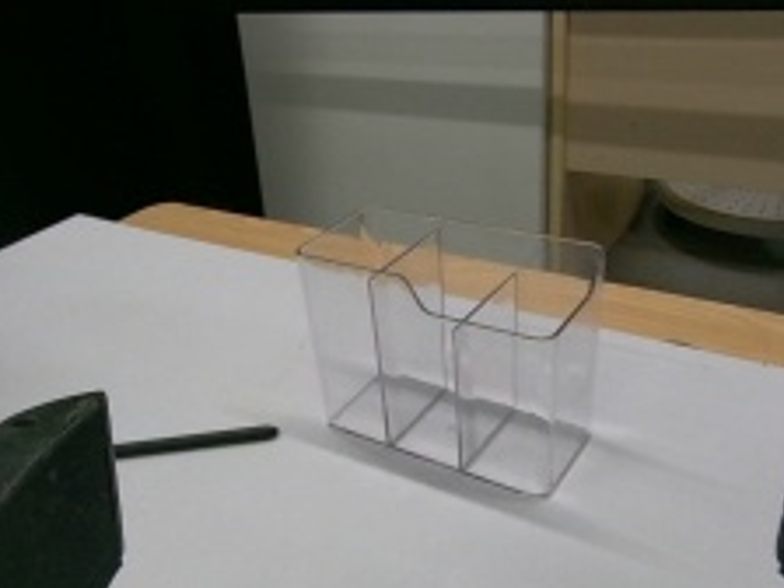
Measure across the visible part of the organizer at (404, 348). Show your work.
Physical size: about 11.3 cm
Edges: (424, 457), (464, 226)
Size in pixels = sqrt((464 - 424)^2 + (457 - 226)^2) = 234 px
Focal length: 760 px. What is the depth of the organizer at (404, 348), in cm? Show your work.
Depth = focal length * physical size / size in pixels = 760 * 11.3 / 234 = 36.7 cm
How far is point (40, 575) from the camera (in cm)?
7.6
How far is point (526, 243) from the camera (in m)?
0.346
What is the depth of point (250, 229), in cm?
70.2
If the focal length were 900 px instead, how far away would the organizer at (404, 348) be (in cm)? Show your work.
Depth = focal length * physical size / size in pixels = 900 * 11.3 / 234 = 43.5 cm
